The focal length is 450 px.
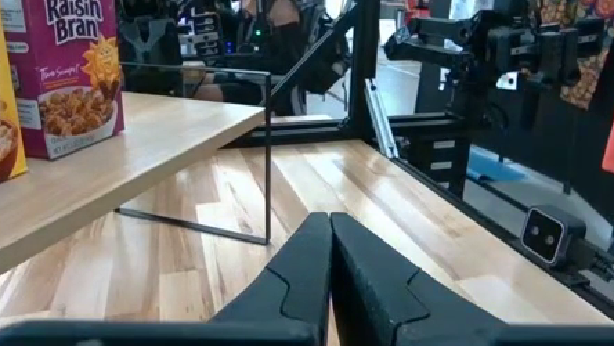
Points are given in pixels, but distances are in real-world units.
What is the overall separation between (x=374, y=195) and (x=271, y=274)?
0.545 m

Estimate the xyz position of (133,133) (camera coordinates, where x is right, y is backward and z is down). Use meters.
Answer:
(-0.138, -0.349, -0.031)

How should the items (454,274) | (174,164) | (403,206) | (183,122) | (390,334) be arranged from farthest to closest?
1. (403,206)
2. (454,274)
3. (183,122)
4. (174,164)
5. (390,334)

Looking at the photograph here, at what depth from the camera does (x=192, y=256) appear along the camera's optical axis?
46.1cm

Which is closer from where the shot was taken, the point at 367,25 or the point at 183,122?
the point at 183,122

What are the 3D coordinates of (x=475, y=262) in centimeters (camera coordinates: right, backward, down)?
(17.3, -47.1, 9.2)

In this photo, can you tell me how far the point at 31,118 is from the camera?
27.0cm

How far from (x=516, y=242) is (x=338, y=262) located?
46.2 centimetres

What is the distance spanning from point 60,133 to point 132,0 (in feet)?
1.035

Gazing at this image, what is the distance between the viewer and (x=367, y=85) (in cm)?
79.6

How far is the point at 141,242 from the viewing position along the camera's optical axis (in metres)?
0.480

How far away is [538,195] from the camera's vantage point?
2838 millimetres

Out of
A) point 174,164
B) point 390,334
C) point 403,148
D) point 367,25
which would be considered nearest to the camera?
point 390,334

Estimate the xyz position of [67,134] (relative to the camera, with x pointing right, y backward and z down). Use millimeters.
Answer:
(-159, -290, -25)

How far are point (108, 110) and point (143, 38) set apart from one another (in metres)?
0.236

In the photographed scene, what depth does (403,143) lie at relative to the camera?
0.865 meters

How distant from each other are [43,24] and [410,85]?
13.851ft

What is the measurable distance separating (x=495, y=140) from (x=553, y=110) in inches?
25.48

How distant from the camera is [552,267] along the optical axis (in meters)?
0.443

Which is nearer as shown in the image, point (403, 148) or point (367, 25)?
point (367, 25)

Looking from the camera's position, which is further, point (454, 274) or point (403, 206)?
point (403, 206)

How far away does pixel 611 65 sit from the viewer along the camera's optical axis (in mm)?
2366

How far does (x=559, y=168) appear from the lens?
283.4cm
